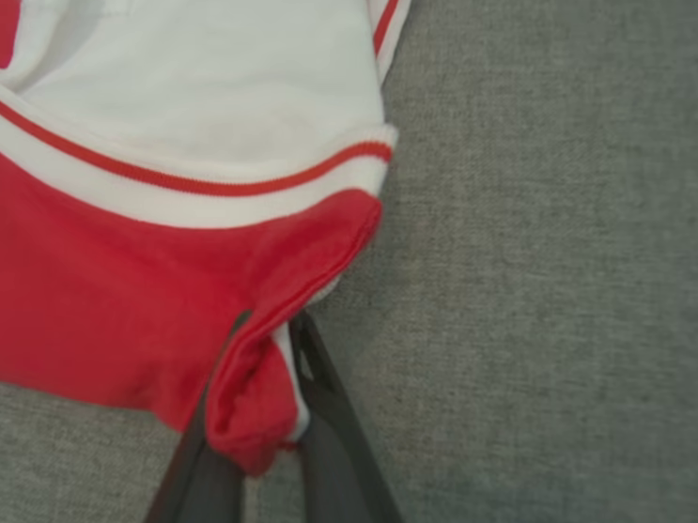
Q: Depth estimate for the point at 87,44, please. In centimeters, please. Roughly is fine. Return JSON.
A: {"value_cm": 14}
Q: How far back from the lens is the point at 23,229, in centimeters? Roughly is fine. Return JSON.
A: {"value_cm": 12}
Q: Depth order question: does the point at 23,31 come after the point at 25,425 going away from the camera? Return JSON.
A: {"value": true}
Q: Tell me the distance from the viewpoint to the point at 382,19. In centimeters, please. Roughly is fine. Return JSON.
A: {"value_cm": 14}
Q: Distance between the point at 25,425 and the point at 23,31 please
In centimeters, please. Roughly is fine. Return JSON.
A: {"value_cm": 13}
